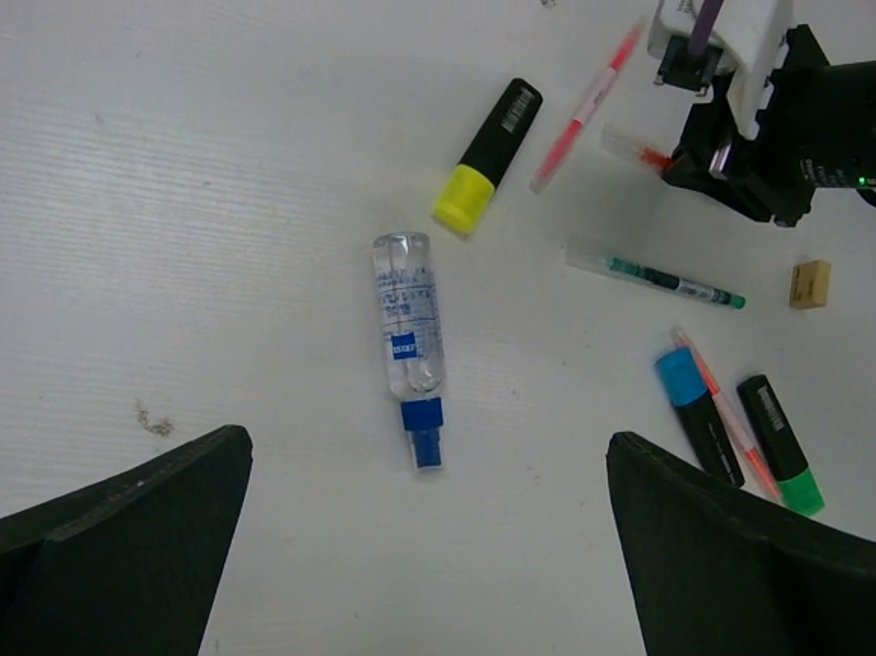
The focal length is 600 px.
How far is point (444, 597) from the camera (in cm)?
34.0
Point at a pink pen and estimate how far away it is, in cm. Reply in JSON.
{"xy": [606, 79], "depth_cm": 38.9}
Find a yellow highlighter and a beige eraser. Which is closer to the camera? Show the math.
Yellow highlighter: at (461, 205), depth ≈ 34.1 cm
Beige eraser: at (811, 276), depth ≈ 42.2 cm
Comparison: 34.1 < 42.2
Answer: yellow highlighter
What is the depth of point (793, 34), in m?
0.275
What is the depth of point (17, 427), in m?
0.277
